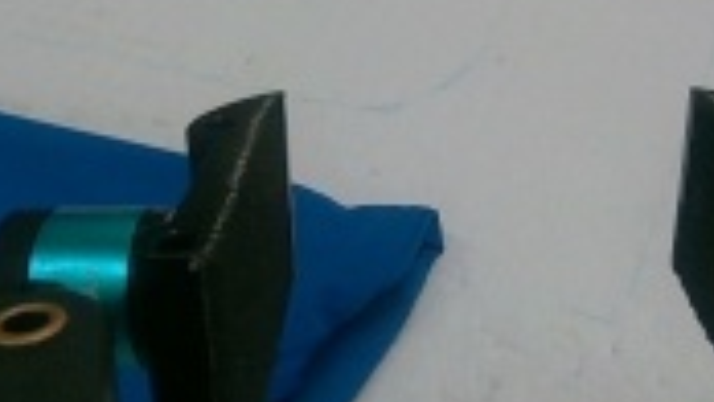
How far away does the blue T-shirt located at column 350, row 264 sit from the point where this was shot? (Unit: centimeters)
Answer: I'd say 22.6 cm.
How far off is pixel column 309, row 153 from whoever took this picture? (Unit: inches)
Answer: About 10.7 in from the camera.
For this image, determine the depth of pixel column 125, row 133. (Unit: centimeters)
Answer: 29.4 cm, roughly.
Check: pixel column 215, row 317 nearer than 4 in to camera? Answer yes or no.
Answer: Yes.
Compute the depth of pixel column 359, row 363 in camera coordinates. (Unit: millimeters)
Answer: Maybe 212 mm.
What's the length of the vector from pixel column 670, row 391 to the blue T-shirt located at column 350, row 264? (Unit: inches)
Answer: Somewhere around 3.2 in.
